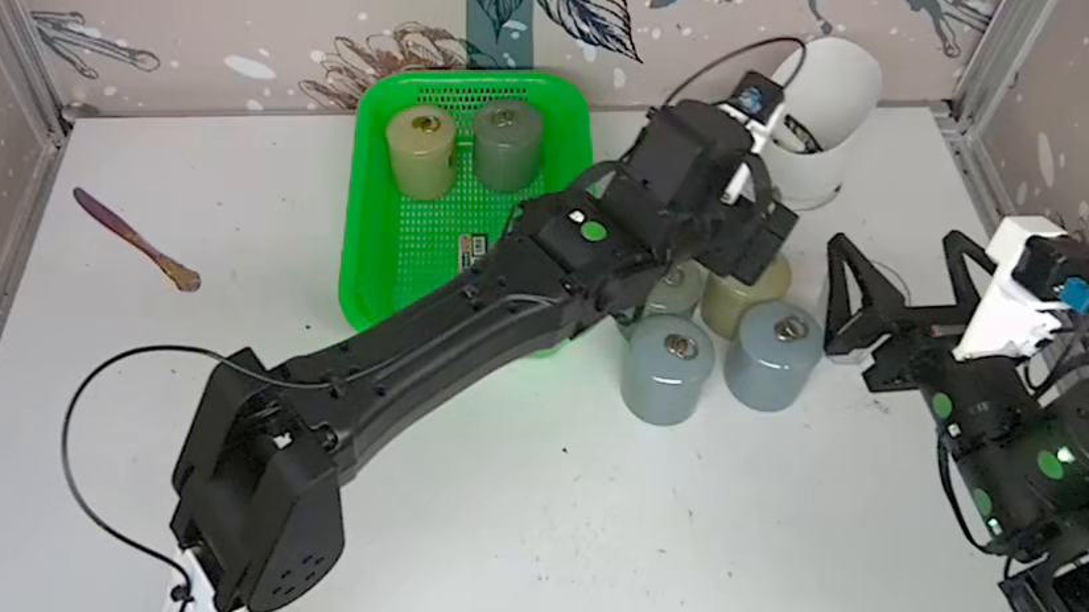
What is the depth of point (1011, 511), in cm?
54.4
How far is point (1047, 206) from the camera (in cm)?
112.5
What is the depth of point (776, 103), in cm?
69.7
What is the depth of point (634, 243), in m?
0.606
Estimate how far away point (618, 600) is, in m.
0.849
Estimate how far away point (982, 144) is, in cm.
126.1
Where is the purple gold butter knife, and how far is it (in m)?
(185, 278), 1.069 m
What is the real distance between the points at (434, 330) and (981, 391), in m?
0.332
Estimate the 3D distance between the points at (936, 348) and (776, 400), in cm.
40.5
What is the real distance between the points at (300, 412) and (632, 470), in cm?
52.3
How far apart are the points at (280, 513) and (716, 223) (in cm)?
38.9
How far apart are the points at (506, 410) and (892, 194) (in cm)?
55.4
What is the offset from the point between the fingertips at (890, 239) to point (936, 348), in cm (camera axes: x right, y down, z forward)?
-1.2, 6.2, -9.0
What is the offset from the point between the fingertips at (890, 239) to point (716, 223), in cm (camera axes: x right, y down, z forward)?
-11.0, -1.0, 4.3
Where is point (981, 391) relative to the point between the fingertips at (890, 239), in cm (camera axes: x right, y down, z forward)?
1.4, 8.7, -9.3
